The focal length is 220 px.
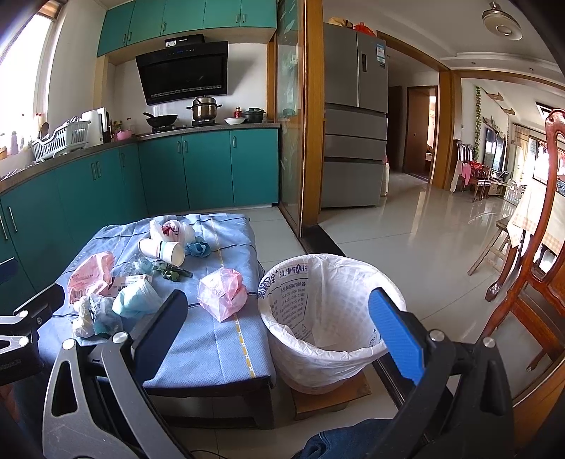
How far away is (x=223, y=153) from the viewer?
1.743 m

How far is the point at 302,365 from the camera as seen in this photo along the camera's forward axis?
291 millimetres

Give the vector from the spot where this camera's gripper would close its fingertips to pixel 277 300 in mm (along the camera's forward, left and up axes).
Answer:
(306, 7, -113)

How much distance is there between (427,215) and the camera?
202.8cm

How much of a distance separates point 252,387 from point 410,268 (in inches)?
52.25

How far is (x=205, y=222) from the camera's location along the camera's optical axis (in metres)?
0.610

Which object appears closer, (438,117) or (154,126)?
(154,126)

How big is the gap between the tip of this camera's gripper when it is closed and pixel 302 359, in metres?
0.219

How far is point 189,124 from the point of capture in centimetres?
193.8

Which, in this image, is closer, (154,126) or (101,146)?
(101,146)

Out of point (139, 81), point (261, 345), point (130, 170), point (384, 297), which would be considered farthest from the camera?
point (139, 81)

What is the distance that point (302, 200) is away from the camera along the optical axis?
4.702 ft

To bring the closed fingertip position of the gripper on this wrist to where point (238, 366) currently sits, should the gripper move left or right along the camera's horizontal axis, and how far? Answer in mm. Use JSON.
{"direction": "left", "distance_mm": 54}

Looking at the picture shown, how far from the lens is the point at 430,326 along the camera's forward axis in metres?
0.786

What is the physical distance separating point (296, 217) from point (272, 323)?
4.284 ft

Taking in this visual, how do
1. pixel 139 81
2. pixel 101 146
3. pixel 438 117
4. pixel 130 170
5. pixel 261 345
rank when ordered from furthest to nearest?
pixel 438 117 > pixel 139 81 > pixel 130 170 > pixel 101 146 > pixel 261 345

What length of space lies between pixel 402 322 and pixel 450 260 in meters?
1.728

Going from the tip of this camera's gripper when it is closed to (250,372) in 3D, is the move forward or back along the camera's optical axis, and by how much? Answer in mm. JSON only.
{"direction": "forward", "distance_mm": 101}

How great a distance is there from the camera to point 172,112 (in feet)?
6.039

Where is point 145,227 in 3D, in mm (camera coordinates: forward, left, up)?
(583, 417, 6)

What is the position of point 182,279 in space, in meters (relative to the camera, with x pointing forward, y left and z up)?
(0.390, 0.191, -0.098)

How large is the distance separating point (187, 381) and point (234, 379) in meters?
0.063

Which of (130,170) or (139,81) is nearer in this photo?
(130,170)

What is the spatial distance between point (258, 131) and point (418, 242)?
163.2 cm

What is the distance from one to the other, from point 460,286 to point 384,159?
5.149 ft

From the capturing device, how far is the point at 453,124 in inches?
104.31

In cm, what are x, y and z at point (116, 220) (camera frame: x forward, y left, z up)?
(116.8, 110.9, 6.1)
